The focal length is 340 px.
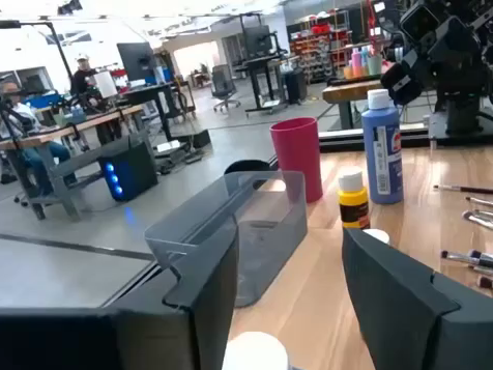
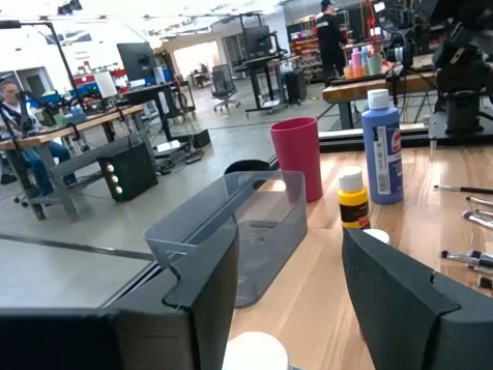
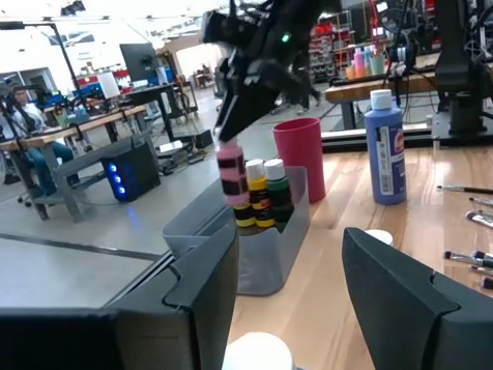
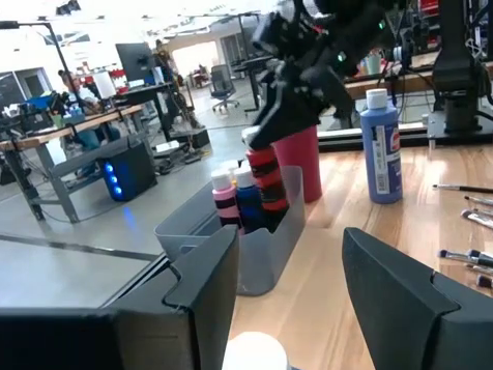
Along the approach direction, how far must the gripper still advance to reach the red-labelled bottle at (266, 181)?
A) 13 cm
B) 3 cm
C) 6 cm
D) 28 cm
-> D)
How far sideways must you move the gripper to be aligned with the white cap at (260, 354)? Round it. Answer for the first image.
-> 1 cm to the left
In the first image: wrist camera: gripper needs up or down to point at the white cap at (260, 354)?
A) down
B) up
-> A)
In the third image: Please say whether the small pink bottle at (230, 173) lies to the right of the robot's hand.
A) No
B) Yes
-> A)
